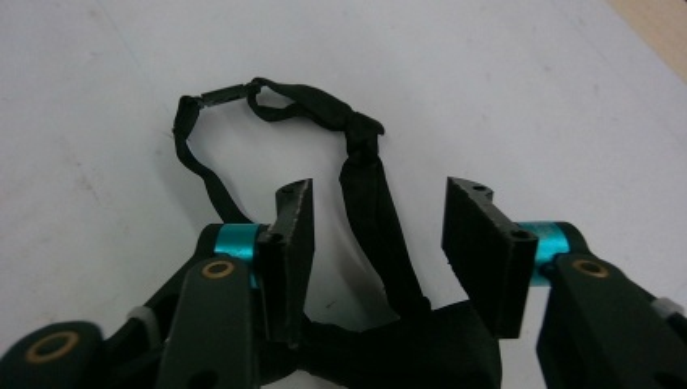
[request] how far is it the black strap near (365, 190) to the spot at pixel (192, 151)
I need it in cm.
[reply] 7.0
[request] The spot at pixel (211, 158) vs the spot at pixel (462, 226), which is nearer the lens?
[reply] spot at pixel (462, 226)
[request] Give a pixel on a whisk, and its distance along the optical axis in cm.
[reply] no whisk in this image
